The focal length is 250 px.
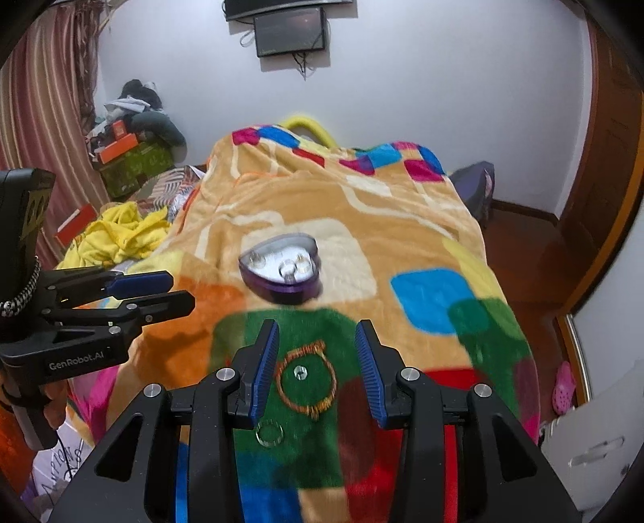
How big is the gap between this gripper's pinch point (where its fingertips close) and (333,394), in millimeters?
93

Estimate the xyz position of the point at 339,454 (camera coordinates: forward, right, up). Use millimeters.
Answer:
(150, 19, -144)

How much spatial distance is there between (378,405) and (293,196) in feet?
1.276

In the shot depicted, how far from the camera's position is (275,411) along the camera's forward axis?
17.9cm

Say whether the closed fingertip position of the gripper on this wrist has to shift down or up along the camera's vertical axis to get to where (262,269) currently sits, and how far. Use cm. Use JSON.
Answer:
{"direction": "up", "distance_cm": 3.3}

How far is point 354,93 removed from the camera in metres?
1.165

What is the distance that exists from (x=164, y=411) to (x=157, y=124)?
6.126ft

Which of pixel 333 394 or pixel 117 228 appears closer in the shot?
pixel 333 394

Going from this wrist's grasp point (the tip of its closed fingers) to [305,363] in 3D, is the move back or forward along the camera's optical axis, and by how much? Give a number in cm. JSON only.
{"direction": "forward", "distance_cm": 8.4}

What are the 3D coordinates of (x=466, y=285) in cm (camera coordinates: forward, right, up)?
(27.2, 19.3, -2.3)

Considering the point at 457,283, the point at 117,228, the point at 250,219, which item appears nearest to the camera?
the point at 457,283

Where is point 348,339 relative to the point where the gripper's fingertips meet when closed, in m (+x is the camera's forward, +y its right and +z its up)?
(0.095, 0.031, -0.031)

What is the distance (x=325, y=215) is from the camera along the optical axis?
1.270 feet

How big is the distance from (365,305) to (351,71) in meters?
1.407

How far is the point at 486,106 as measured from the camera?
99.6cm

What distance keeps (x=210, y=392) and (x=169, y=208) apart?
32.70 inches

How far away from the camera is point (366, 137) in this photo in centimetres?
135.6

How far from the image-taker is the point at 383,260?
0.314m

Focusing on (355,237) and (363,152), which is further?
(363,152)

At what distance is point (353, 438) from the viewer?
0.522 feet

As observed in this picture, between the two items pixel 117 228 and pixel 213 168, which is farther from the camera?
pixel 213 168

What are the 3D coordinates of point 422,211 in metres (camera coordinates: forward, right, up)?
(0.543, 0.258, 0.132)

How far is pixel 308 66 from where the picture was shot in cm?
108.1

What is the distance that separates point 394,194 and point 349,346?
0.503 metres

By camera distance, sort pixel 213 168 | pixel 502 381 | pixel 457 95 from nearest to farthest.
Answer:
pixel 502 381 → pixel 213 168 → pixel 457 95

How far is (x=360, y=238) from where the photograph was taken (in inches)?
13.94

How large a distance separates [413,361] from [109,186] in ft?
6.741
